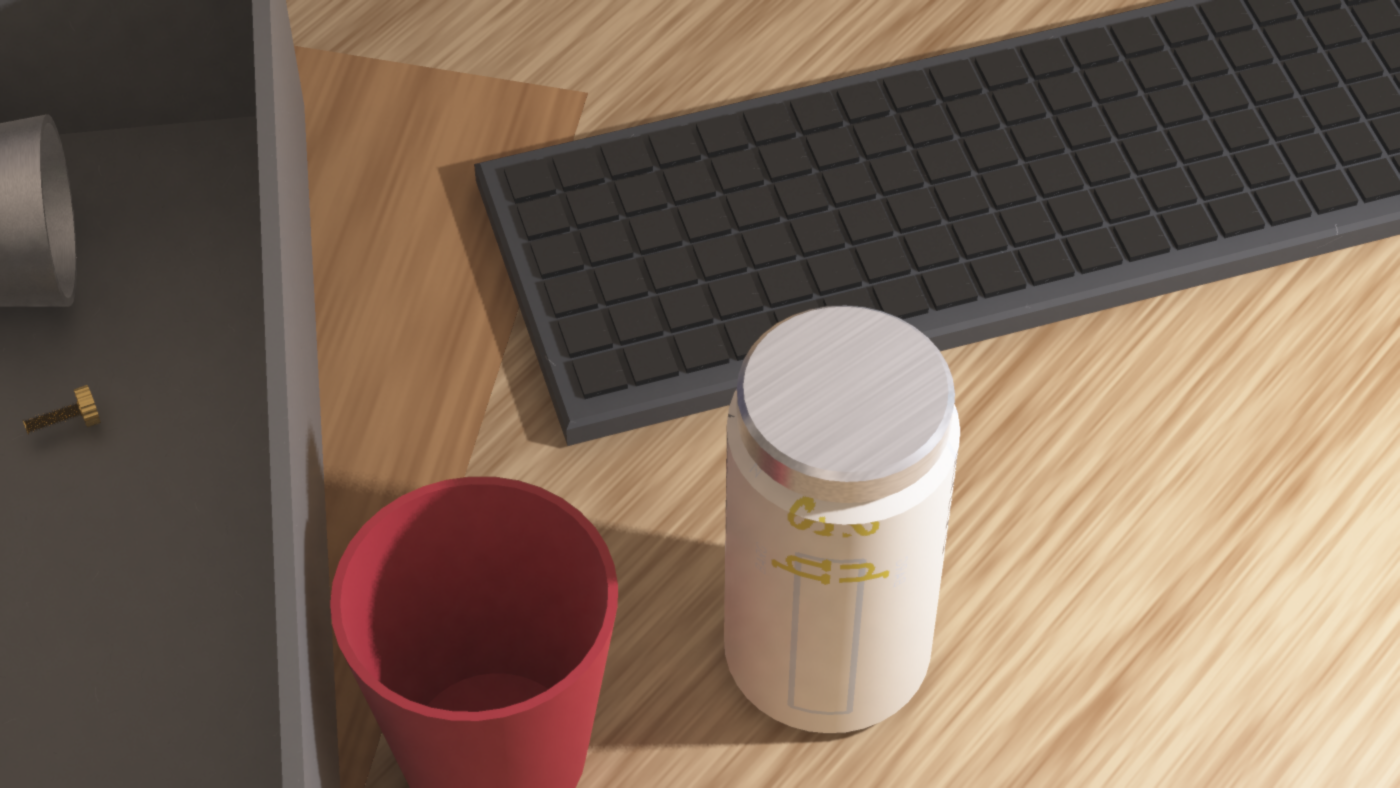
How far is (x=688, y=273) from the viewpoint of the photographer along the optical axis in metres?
0.994

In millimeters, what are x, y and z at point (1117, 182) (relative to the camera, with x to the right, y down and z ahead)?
(157, -79, 1019)

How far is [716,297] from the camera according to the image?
98.7 centimetres

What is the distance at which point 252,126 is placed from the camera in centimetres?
105.5

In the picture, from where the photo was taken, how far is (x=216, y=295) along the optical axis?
3.299 feet

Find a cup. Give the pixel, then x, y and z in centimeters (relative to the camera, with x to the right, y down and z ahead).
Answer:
(479, 631), at (-7.3, 7.8, 89.3)

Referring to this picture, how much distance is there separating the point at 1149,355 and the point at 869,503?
0.236 metres

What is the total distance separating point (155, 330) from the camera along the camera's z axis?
996 mm

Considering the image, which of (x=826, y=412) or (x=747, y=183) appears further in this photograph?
(x=747, y=183)

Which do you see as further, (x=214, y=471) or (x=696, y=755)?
(x=214, y=471)

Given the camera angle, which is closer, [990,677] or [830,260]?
[990,677]

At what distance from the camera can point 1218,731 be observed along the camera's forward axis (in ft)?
2.957

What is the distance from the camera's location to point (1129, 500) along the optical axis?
3.135 feet

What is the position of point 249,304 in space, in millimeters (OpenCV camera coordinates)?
(-167, -33, 1003)

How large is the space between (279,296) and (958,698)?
0.262 meters

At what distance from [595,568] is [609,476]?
0.425 ft

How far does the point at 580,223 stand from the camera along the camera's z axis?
100.8cm

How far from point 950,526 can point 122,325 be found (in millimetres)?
312

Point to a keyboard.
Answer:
[951,194]
